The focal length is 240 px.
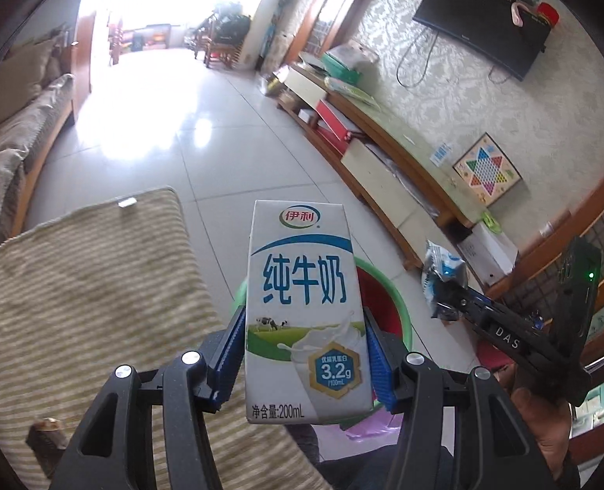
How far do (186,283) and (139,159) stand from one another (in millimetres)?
1045

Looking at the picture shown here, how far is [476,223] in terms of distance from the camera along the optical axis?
2.639 ft

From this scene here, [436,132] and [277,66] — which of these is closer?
[436,132]

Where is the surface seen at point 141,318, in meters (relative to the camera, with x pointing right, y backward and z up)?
(-0.158, -0.190, -0.070)

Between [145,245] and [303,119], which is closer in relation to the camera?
[145,245]

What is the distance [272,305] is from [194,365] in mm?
42

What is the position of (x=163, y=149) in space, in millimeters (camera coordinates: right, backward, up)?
(-691, -995, 484)

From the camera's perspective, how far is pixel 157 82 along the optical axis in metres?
1.492

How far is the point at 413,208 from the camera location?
96.7 cm

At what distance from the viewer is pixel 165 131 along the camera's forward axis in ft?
3.559

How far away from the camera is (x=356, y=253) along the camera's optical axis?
1005mm

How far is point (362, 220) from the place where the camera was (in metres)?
1.158

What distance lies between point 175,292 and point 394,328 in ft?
0.993

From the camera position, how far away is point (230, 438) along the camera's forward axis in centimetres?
15.5

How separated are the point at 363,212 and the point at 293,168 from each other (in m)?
0.431

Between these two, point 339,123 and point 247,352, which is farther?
point 339,123

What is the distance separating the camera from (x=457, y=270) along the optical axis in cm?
17.0
